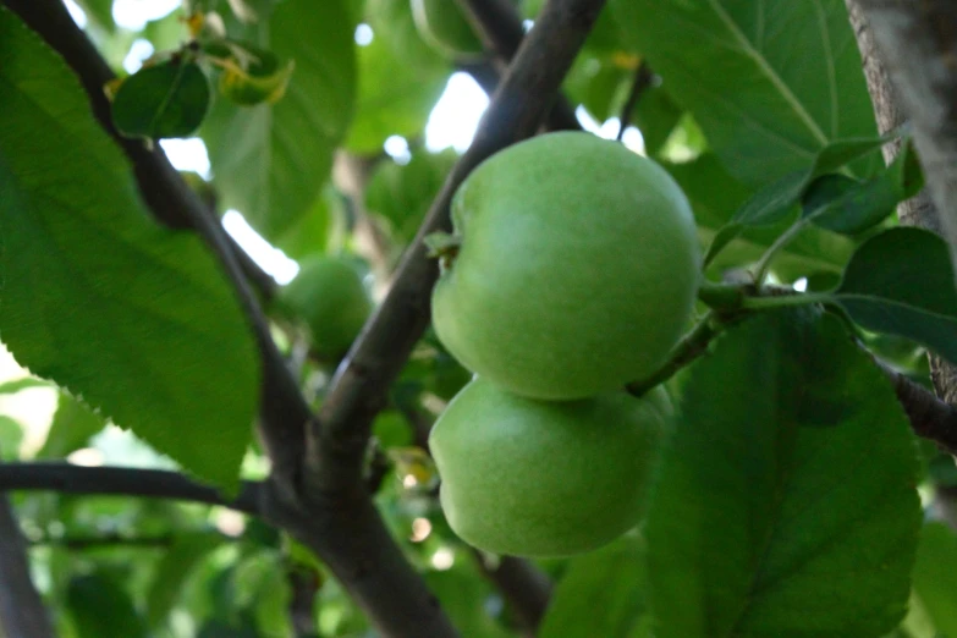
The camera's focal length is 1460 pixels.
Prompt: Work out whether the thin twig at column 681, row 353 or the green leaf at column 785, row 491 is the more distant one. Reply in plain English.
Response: Comparing the thin twig at column 681, row 353 with the green leaf at column 785, row 491, the object at greater depth is the thin twig.

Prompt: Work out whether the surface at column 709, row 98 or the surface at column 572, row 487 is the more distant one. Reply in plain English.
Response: Comparing the surface at column 709, row 98 with the surface at column 572, row 487, the object at greater depth is the surface at column 709, row 98.

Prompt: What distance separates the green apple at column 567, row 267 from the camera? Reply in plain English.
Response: The range from the camera to the green apple at column 567, row 267 is 287 mm.

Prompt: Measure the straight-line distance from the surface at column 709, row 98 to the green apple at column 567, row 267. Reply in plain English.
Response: The estimated distance from the green apple at column 567, row 267 to the surface at column 709, row 98 is 149 mm.

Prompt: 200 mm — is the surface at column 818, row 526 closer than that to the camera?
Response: no

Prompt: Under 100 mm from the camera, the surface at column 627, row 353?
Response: no

